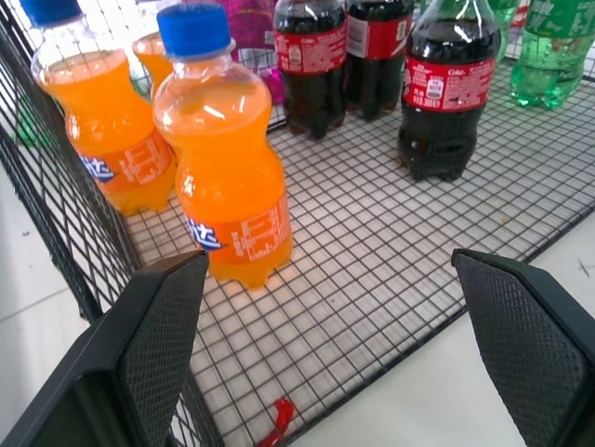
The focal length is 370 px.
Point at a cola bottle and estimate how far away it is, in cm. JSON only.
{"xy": [453, 42], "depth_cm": 23.3}
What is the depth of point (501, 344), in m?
0.08
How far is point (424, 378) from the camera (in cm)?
19.5
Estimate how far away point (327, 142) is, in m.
0.36
